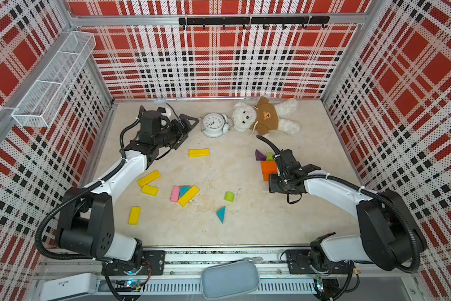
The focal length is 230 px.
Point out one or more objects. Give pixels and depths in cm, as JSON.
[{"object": "purple triangle block", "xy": [259, 157], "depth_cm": 99.7}, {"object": "white wire basket shelf", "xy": [38, 107], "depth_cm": 69.5}, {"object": "green half-cylinder block", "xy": [230, 196], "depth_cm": 89.5}, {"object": "grey pouch", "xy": [221, 280], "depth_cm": 69.2}, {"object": "white box device", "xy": [62, 287], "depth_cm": 65.1}, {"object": "black hook rail", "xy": [305, 21], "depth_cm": 90.6}]
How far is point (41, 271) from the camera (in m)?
0.75
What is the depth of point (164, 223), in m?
0.84
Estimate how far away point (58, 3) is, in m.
0.84
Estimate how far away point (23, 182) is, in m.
0.69
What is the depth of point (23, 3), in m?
0.70
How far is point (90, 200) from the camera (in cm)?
46.6
